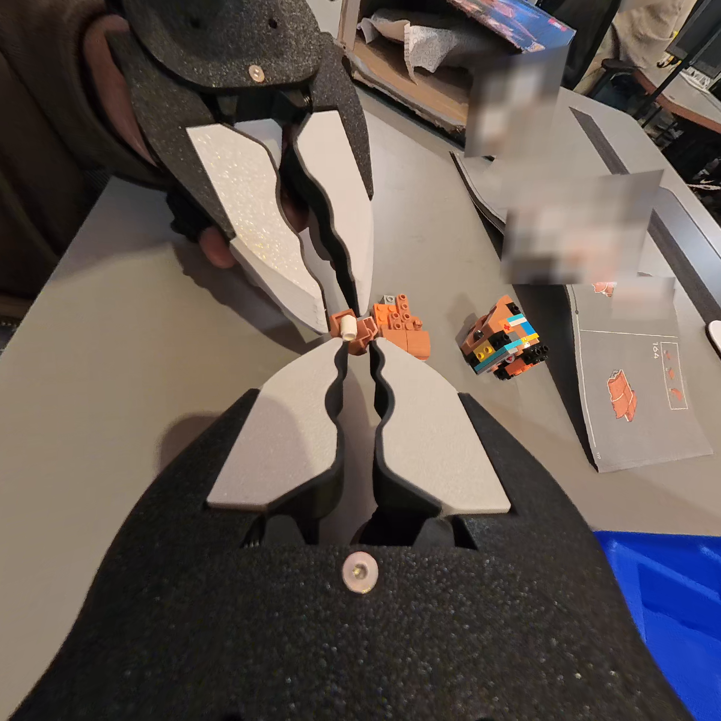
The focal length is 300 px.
Prompt: Tell me the distance from the viewpoint to the point at (716, 52).
Response: 47.5 inches

Prompt: How far does the camera sit from the point at (279, 203)?
Response: 5.0 inches

Prompt: Assess if the point at (493, 504) is at a larger distance from the camera than the point at (124, 314). Answer yes or no.
Response: No

Prompt: Is the point at (336, 350) or the point at (313, 2) the nearer one?
Response: The point at (336, 350)

